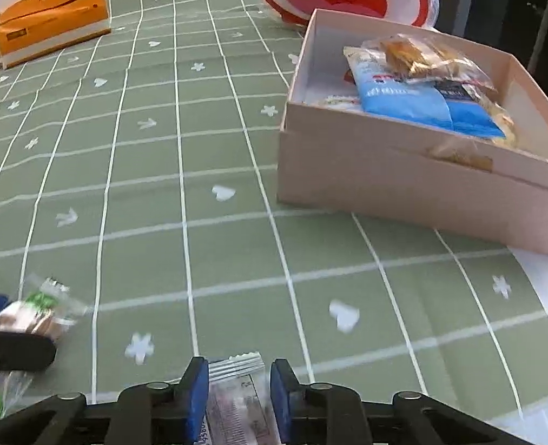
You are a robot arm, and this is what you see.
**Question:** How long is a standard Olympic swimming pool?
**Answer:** 50 metres

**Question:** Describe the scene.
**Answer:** An open, dusty-pink box holding packaged items, one of them blue and white, sits on a green surface patterned with a pale grid and small shapes. An orange item and a red and white item are at the far edge, and a clear wrapped item is at the left. Dark gripper parts and part of a silvery item show along the bottom.

**Question:** How far is the point at pixel [49, 20] from me, looking through this camera, in m? Digits only.
**Answer:** 0.418

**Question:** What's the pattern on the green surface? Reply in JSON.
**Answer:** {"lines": "pale grid", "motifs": ["hearts", "stars"]}

